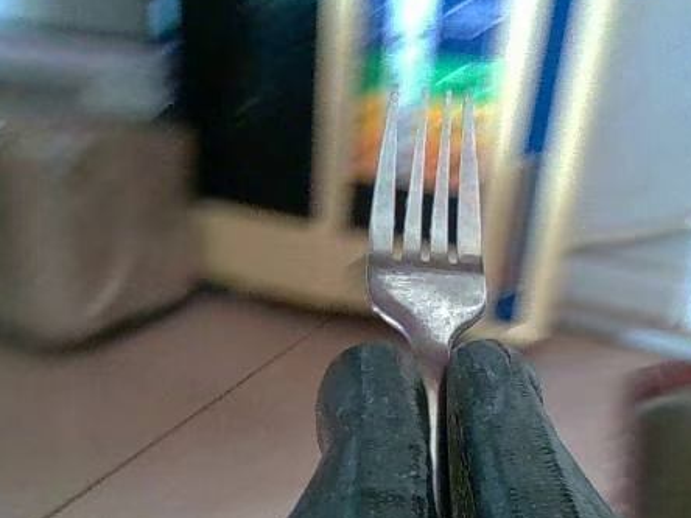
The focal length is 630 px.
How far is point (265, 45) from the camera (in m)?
0.33
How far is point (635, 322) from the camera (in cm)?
46.4
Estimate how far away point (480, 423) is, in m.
0.07
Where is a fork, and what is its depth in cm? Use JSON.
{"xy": [425, 283], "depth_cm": 12.3}
